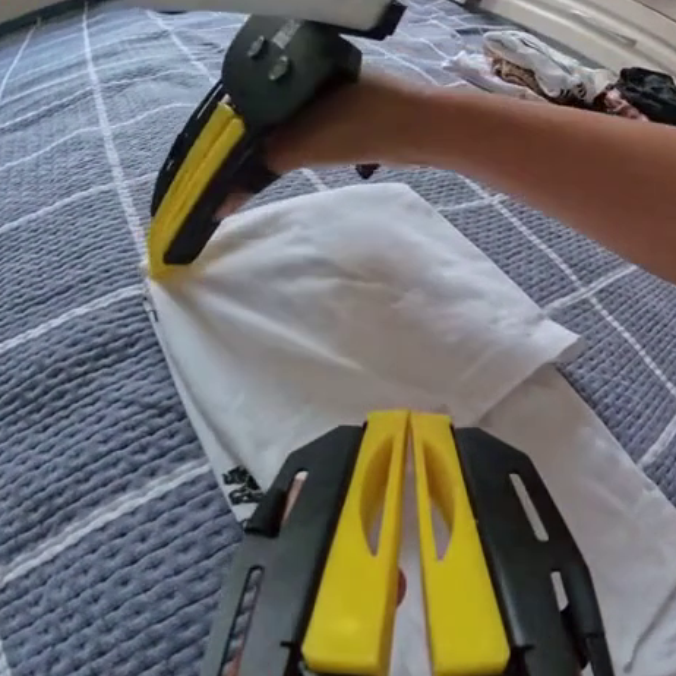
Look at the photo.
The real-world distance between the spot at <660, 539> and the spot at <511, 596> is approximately 0.239 m.
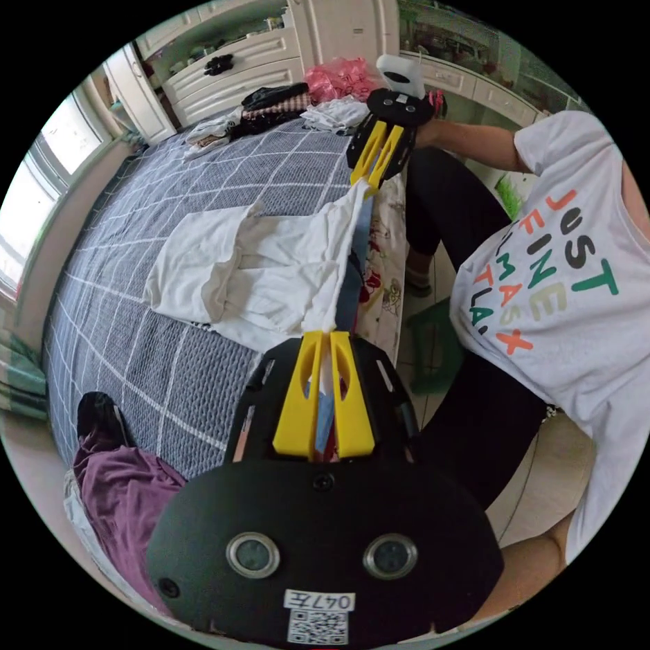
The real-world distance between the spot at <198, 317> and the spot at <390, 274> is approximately 0.338 m.
